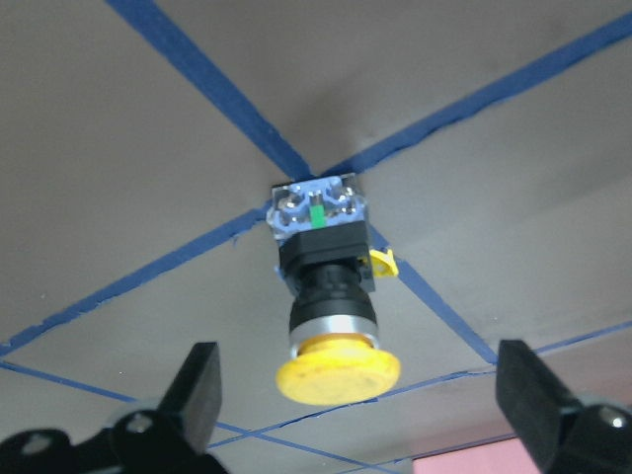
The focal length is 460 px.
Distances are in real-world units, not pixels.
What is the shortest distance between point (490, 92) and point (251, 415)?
34.0 cm

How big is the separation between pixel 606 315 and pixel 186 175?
27.2cm

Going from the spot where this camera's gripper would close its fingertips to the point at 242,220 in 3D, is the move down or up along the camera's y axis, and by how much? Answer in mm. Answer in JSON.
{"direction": "up", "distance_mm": 45}

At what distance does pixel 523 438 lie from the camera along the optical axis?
0.407ft

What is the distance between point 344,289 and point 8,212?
13.5cm

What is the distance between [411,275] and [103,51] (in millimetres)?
167

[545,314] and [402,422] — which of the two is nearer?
[545,314]

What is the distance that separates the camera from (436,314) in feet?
0.898

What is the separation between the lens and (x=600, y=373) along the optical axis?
38.2cm

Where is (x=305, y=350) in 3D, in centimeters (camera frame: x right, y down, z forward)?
(-0.5, 3.3, 13.4)

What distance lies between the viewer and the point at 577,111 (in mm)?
159

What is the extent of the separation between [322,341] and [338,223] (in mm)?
45

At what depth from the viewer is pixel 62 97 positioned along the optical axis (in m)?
0.140

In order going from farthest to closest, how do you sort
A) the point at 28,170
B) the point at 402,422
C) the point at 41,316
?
the point at 402,422, the point at 41,316, the point at 28,170

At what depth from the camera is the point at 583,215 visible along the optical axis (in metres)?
0.207

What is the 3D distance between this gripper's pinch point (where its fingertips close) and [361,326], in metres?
0.027

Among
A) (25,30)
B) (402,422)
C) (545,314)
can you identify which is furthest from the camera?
(402,422)

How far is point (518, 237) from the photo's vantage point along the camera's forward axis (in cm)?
21.6

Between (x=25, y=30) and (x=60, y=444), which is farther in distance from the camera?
(x=25, y=30)

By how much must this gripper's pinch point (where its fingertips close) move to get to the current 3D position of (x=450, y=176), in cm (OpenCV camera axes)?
(3.8, -6.2, 2.1)

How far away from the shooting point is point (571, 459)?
7.9cm

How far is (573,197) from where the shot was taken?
0.644ft

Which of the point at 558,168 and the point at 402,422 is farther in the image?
the point at 402,422

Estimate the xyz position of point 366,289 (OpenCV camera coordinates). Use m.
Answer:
(0.015, 0.020, 0.168)

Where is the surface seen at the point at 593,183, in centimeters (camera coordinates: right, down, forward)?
(11.1, -2.1, 18.9)

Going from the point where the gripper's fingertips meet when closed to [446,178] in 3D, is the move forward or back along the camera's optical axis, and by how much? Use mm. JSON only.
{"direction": "forward", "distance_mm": 22}

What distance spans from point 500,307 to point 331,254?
0.163 meters
